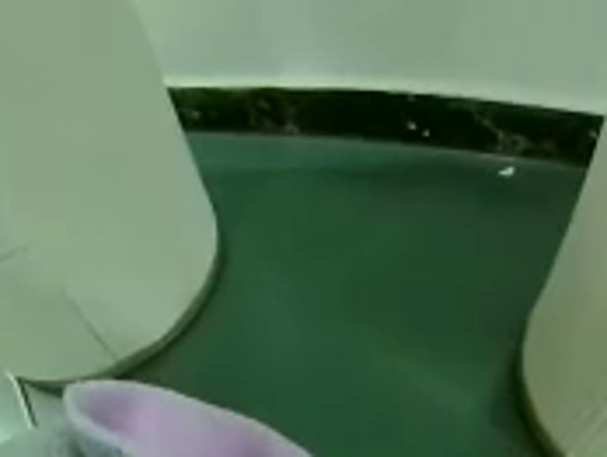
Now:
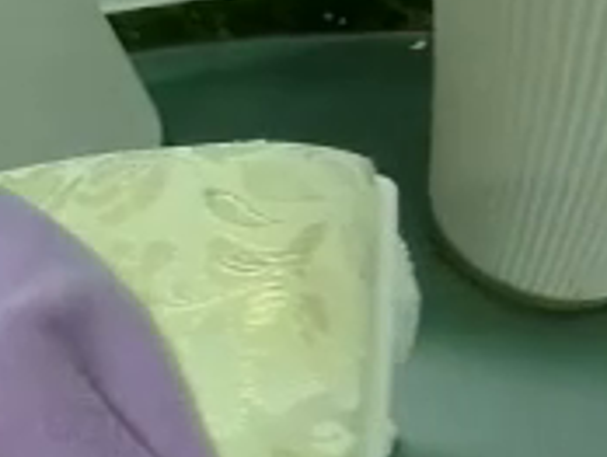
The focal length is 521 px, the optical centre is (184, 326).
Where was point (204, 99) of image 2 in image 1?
[263, 199]
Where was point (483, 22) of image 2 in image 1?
out of view
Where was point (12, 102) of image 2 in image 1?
[59, 205]
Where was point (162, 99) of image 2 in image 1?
[218, 193]
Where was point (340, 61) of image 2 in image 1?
[418, 176]
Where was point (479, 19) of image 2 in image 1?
out of view
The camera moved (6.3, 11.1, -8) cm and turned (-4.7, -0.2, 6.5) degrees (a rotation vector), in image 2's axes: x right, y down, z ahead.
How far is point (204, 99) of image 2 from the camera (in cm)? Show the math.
Same point in image 1: (263, 199)
Lens distortion: too large to triangulate
Depth ≈ 82.7 cm
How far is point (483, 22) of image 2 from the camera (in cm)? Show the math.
Same point in image 1: out of view, so can't triangulate
Depth ≈ 32.6 cm
